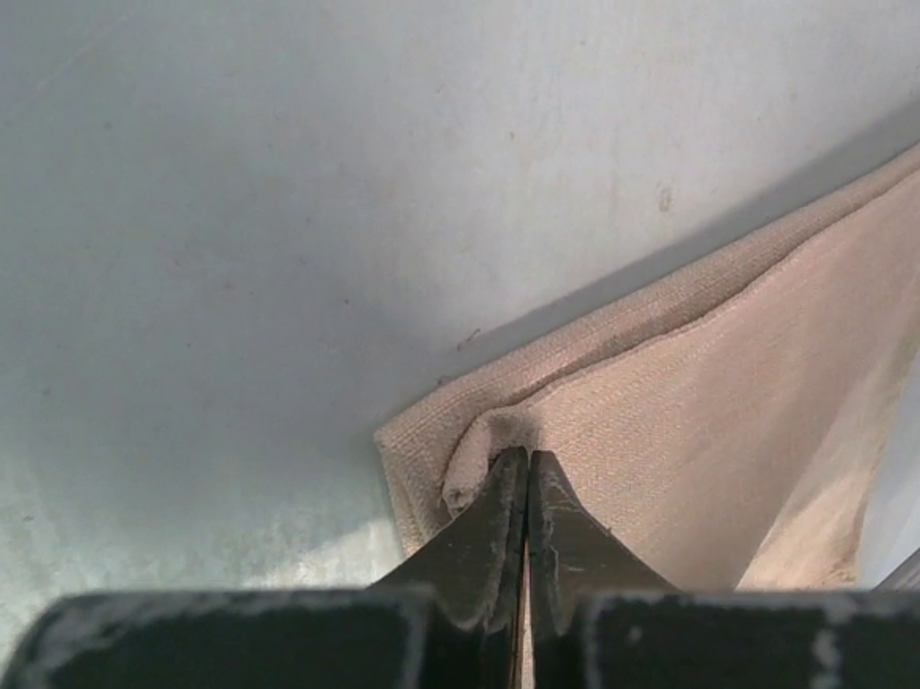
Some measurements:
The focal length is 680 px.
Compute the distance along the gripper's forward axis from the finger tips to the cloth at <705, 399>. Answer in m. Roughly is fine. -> 0.03 m in the pointing direction.
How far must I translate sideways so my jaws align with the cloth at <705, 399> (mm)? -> Roughly 47 mm right.
